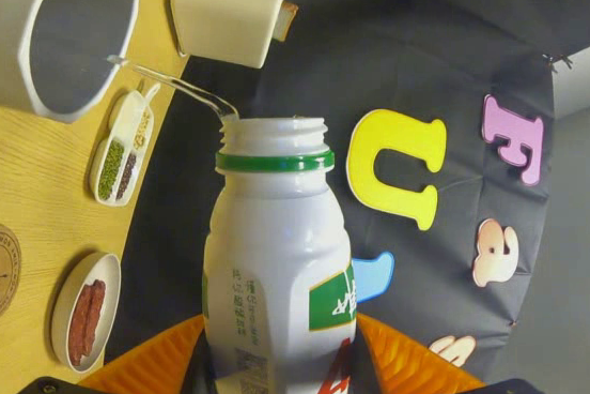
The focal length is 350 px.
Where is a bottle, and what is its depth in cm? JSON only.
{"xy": [275, 263], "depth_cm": 9.4}
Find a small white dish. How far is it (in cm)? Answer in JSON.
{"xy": [99, 266], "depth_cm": 37.6}
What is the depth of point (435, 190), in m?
0.916
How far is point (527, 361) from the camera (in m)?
1.047
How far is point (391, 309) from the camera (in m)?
0.859
